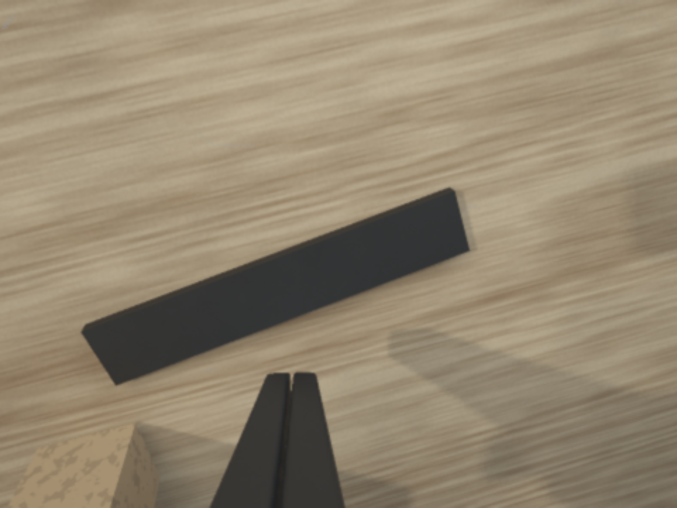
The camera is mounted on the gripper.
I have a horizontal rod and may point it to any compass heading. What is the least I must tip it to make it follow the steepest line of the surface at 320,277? about 0°
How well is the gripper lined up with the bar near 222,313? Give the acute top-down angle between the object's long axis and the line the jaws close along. about 18°
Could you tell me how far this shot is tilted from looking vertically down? about 24°
